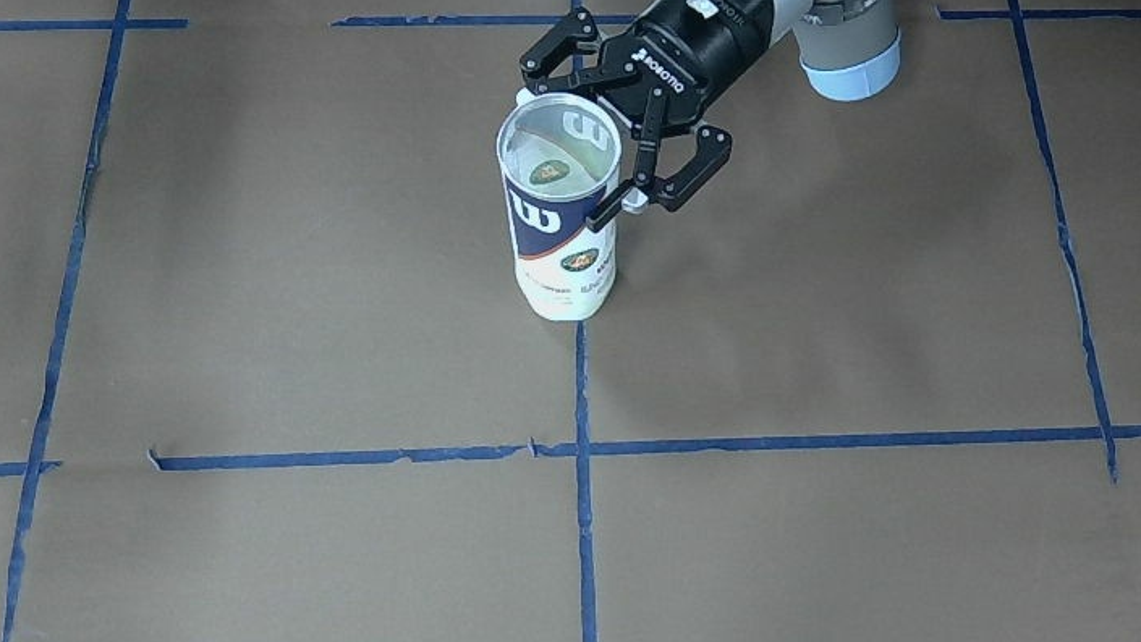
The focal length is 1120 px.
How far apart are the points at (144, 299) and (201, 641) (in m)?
0.27
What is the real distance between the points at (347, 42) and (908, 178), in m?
0.50
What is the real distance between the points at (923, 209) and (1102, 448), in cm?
23.7
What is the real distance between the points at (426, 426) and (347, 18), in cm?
38.6
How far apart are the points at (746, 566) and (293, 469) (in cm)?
33.7
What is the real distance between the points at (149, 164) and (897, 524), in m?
0.66
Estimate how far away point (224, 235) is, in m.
0.89
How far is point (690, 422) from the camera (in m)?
0.85
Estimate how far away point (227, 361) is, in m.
0.85
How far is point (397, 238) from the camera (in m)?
0.90
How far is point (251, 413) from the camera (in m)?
0.84
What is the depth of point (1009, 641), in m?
0.79
